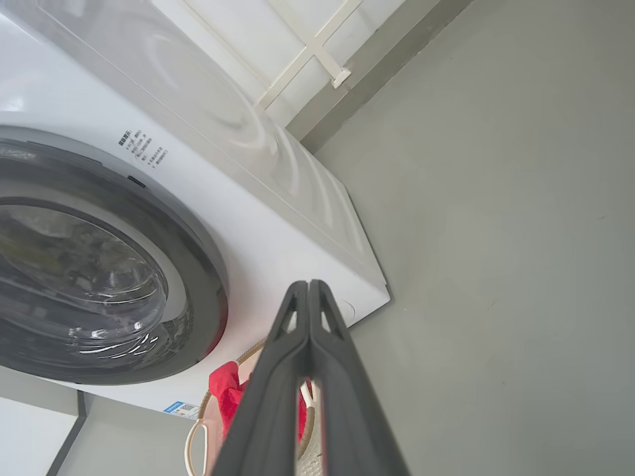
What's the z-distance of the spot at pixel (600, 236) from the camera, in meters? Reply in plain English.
In this image, the depth of the spot at pixel (600, 236) is roughly 0.39 meters.
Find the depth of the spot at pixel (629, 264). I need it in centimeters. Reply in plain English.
The spot at pixel (629, 264) lies at roughly 35 centimeters from the camera.
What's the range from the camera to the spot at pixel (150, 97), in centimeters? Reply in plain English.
The depth of the spot at pixel (150, 97) is 36 centimeters.
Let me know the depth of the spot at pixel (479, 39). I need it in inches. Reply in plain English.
The spot at pixel (479, 39) has a depth from the camera of 31 inches.
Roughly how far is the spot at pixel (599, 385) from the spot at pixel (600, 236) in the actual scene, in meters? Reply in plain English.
The estimated distance from the spot at pixel (600, 236) to the spot at pixel (599, 385) is 0.17 meters.
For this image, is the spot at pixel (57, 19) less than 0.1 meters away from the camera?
No
